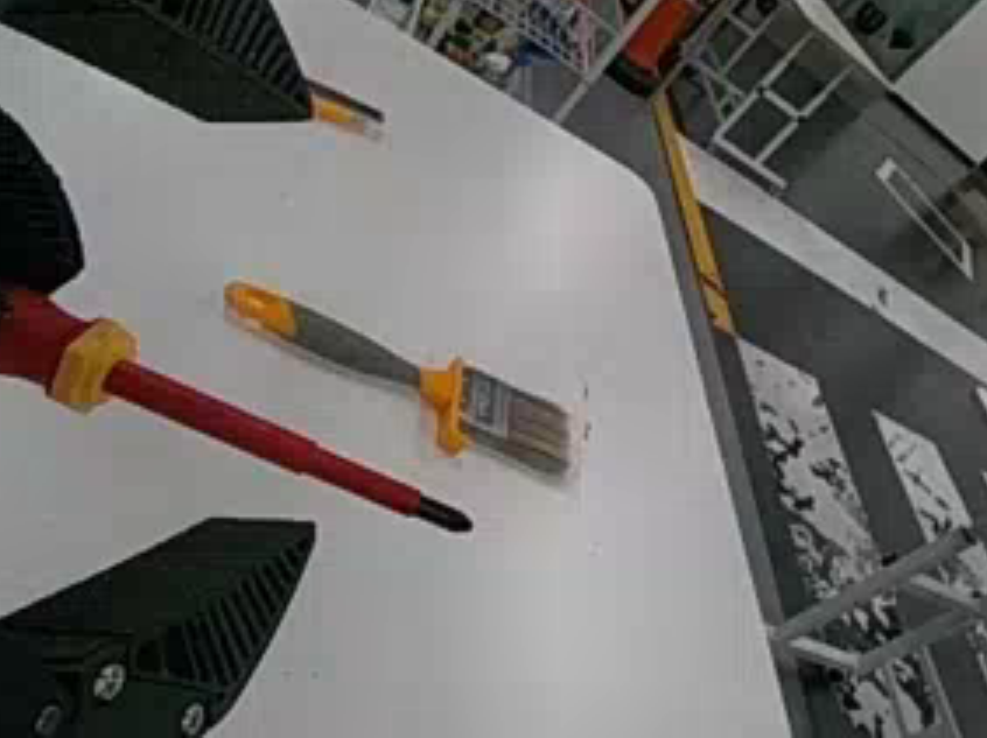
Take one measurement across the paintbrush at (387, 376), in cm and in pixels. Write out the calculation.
Physical size ≈ 22.1 cm
Edges: (227, 304), (568, 459)
Size in the image = √((568 - 227)² + (459 - 304)²) = 375 px
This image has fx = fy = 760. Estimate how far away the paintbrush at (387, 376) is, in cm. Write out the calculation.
Depth = focal length × physical size / size in the image = 760 × 22.1 / 375 = 44.8 cm
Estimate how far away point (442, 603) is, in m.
0.382
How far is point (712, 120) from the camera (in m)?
3.919
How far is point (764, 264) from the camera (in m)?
3.145
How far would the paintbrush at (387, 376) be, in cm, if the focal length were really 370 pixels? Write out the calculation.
Depth = focal length × physical size / size in the image = 370 × 22.1 / 375 = 21.8 cm
